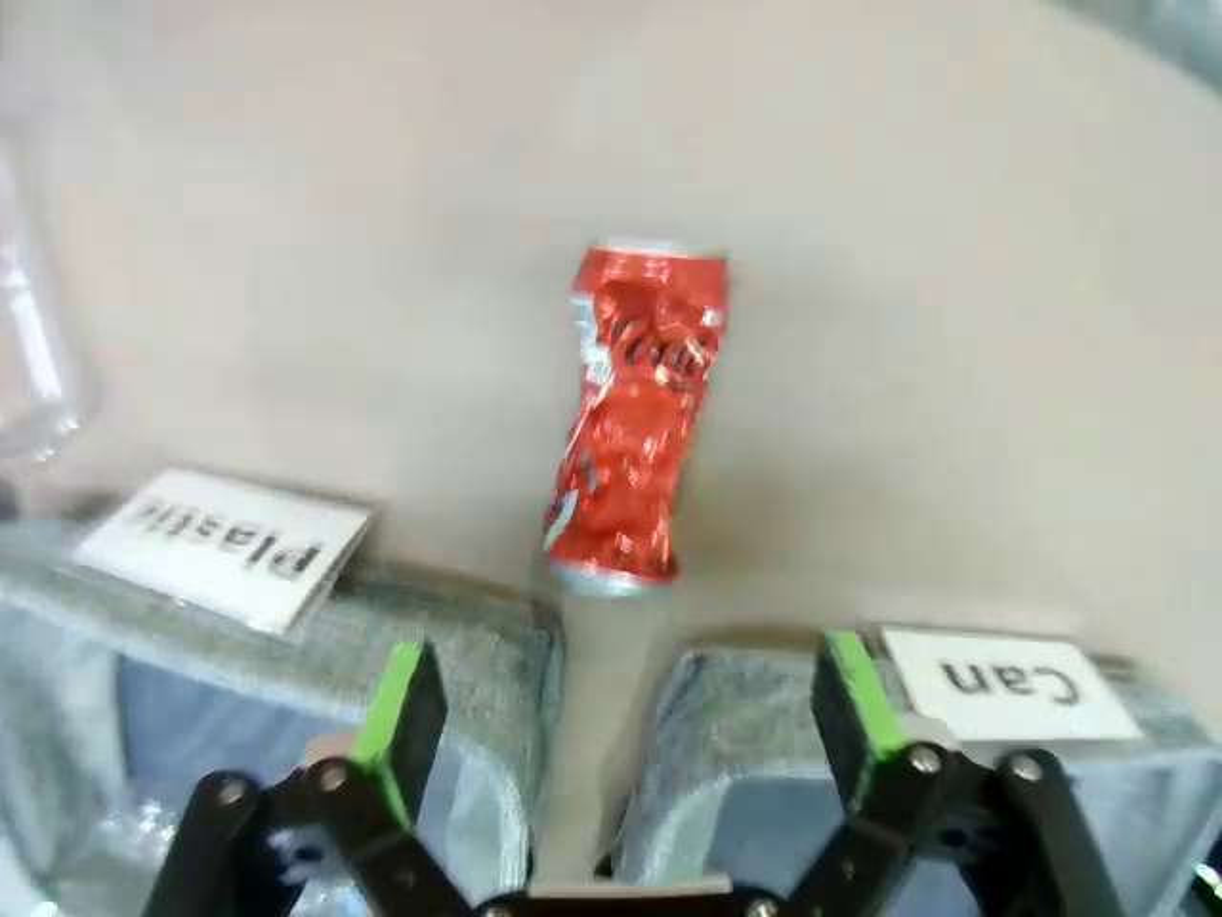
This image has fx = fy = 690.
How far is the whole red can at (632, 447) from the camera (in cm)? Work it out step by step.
Actual size ≈ 12.1 cm
Opposite edges: (616, 593), (656, 244)
Apparent size = sqrt((656 - 616)^2 + (593 - 244)^2) = 351 px
Distance from the camera = focal length * actual size / apparent size = 690 * 12.1 / 351 = 23.8 cm
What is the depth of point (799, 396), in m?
0.269
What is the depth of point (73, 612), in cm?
19.2
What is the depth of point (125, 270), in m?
0.274
